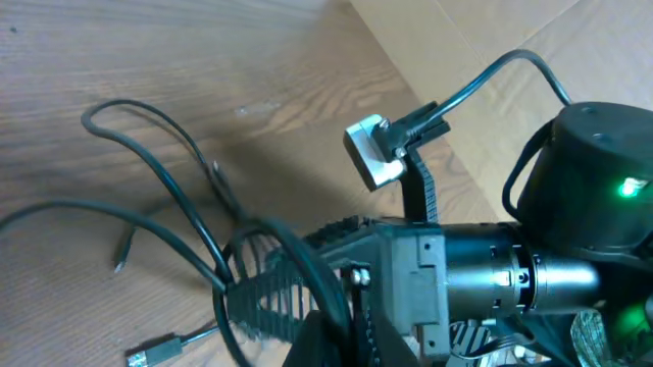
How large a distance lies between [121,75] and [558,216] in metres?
0.41

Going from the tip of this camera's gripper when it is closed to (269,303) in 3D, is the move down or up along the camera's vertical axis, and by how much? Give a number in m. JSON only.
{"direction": "down", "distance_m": 0.021}

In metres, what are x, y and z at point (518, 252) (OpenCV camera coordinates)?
(0.104, 0.037, 0.181)

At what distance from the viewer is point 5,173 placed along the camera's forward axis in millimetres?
258

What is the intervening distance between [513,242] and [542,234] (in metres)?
0.01

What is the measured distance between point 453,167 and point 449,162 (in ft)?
0.05

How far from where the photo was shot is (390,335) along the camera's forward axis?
0.216 feet

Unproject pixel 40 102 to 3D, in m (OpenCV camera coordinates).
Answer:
(-0.260, -0.074, 0.294)

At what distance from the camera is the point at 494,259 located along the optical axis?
6.97 inches

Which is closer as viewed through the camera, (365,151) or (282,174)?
(365,151)

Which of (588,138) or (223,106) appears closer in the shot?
(588,138)

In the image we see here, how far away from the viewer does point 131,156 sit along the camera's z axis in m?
0.33

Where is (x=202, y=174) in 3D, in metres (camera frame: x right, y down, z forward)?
(-0.141, -0.011, 0.368)

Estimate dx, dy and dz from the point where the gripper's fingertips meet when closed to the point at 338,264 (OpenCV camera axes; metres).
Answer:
(0.005, 0.004, 0.059)

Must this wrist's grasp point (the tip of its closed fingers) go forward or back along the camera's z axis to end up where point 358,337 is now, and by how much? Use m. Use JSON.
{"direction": "back", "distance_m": 0.019}

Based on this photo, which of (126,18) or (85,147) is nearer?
(85,147)

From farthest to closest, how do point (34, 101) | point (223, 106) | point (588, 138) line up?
point (223, 106) → point (34, 101) → point (588, 138)

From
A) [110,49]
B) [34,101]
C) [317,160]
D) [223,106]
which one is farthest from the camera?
[317,160]

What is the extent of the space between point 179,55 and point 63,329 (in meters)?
0.32

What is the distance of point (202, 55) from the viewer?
0.44m

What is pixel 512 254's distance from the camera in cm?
17.9

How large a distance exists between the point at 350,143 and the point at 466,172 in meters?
0.64

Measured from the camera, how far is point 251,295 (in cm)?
15.4

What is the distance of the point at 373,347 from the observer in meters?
0.06

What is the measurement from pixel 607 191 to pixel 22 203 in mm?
383

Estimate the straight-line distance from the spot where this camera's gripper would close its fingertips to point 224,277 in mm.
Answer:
85

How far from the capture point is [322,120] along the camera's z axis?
1.825ft
